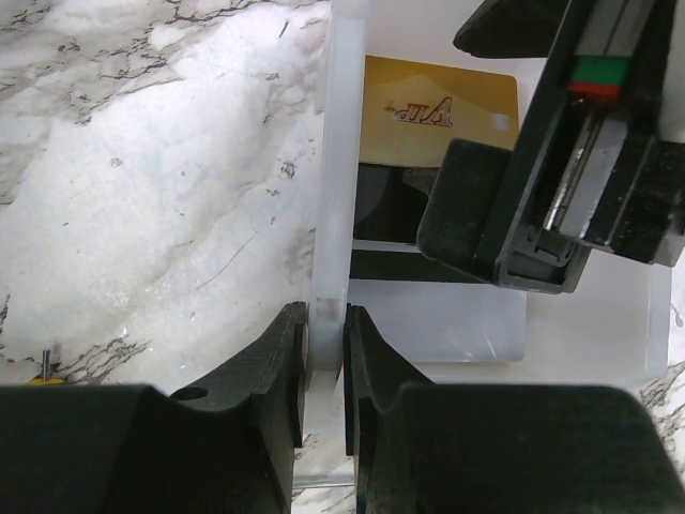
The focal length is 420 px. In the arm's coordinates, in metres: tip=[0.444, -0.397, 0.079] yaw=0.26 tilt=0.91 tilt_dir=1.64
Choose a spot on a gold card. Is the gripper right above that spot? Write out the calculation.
Gold card: pixel (422, 106)
Going straight down, the gripper lands at: (327, 315)
Gap right in the image ~ 0.051 m
Gap up in the image ~ 0.091 m
Image right, in the arm's axes = (cos(yaw), sin(yaw)) = (cos(0.26), sin(0.26)) = (0.966, 0.257)
Image up, in the arm's axes = (-sin(yaw), cos(yaw)) = (-0.257, 0.966)
Move = gap right * image right + gap up * image up = 0.051 * (0.966, 0.257) + 0.091 * (-0.257, 0.966) = (0.026, 0.101) m
Target = tip + move = (0.444, -0.397) + (0.026, 0.101) = (0.470, -0.296) m
Distance to move = sqrt(0.026**2 + 0.101**2) = 0.104 m
Lined up (within 0.02 m)? 0.104 >= 0.02, so no
